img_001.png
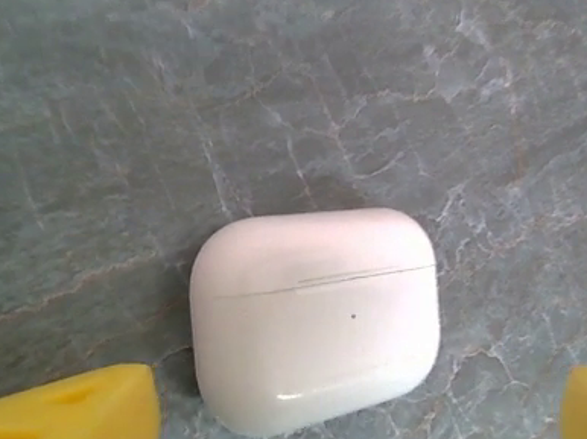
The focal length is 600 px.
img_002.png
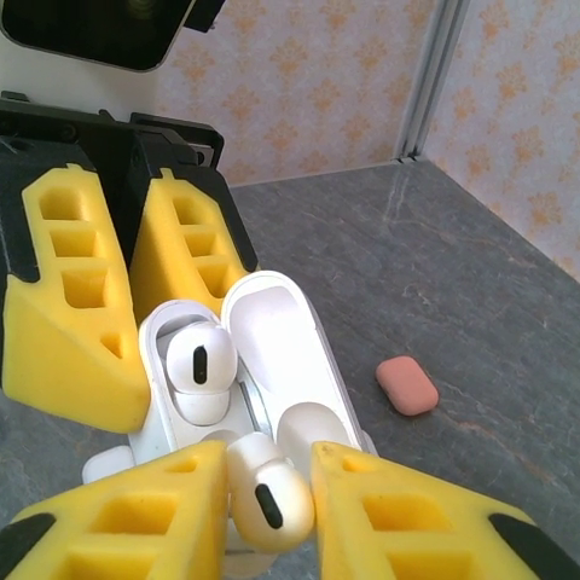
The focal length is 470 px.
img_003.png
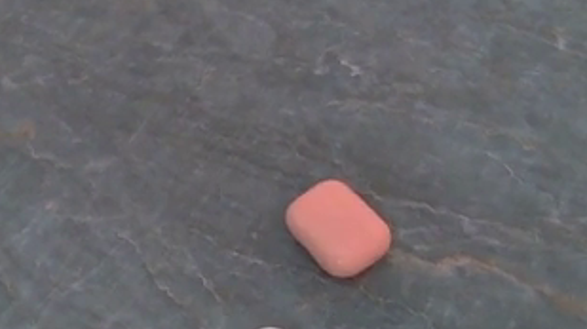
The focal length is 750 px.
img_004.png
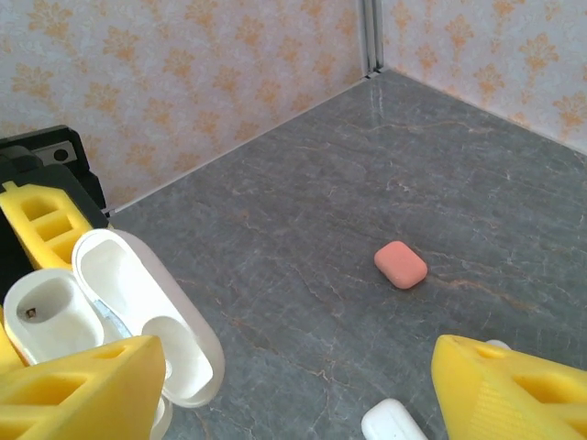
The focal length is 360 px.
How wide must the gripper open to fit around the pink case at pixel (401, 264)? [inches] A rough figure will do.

2 inches

